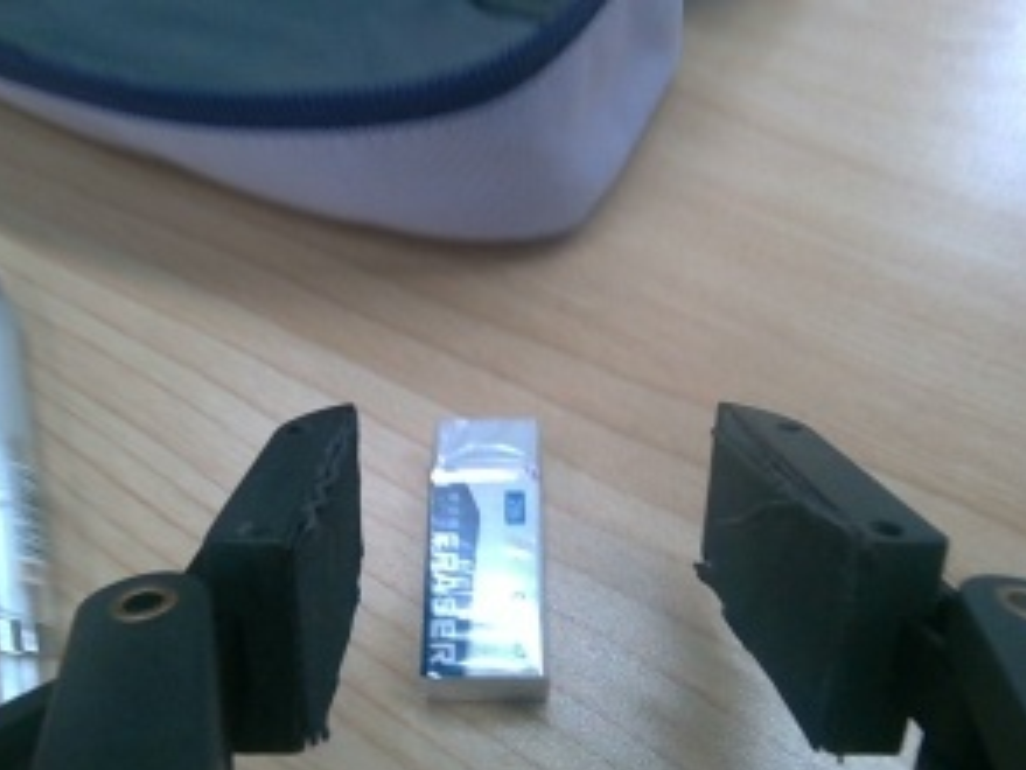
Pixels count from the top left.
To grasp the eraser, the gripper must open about 2 centimetres.
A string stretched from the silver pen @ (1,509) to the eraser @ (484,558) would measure 8 centimetres.
